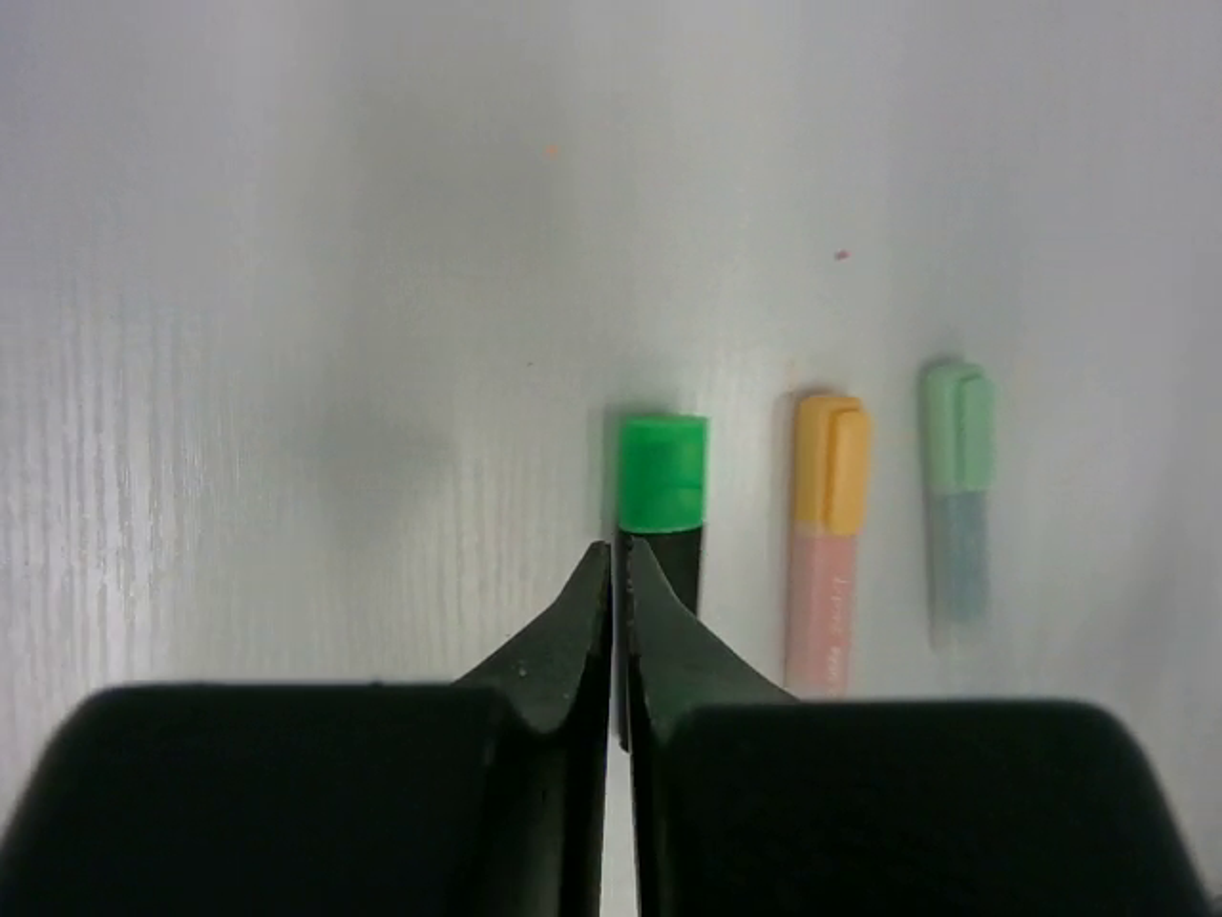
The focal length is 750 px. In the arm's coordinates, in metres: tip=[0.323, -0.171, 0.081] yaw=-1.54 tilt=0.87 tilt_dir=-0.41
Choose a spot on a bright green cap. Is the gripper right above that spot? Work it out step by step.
Bright green cap: pixel (663, 444)
Going straight down, the gripper lands at: (507, 502)
Error right in the picture ~ 0.042 m
Error up in the picture ~ 0.016 m
Picture right, in the arm's axes = (cos(yaw), sin(yaw)) = (cos(-1.54), sin(-1.54)) = (0.031, -1.000)
Picture up, in the arm's axes = (-sin(yaw), cos(yaw)) = (1.000, 0.031)
Move = error right * picture right + error up * picture up = 0.042 * (0.031, -1.000) + 0.016 * (1.000, 0.031) = (0.017, -0.042) m
Target = tip + move = (0.323, -0.171) + (0.017, -0.042) = (0.340, -0.213) m
Length of the move = sqrt(0.017**2 + (-0.042)**2) = 0.045 m
Lined up (within 0.02 m)? 0.045 >= 0.02, so no
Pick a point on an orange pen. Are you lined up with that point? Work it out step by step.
Orange pen: pixel (833, 421)
Going straight down, the gripper lands at: (507, 502)
Error right in the picture ~ 0.104 m
Error up in the picture ~ 0.020 m
Picture right, in the arm's axes = (cos(yaw), sin(yaw)) = (cos(-1.54), sin(-1.54)) = (0.031, -1.000)
Picture up, in the arm's axes = (-sin(yaw), cos(yaw)) = (1.000, 0.031)
Move = error right * picture right + error up * picture up = 0.104 * (0.031, -1.000) + 0.020 * (1.000, 0.031) = (0.023, -0.103) m
Target = tip + move = (0.323, -0.171) + (0.023, -0.103) = (0.346, -0.274) m
Length of the move = sqrt(0.023**2 + (-0.103)**2) = 0.106 m
Lined up (within 0.02 m)? 0.106 >= 0.02, so no
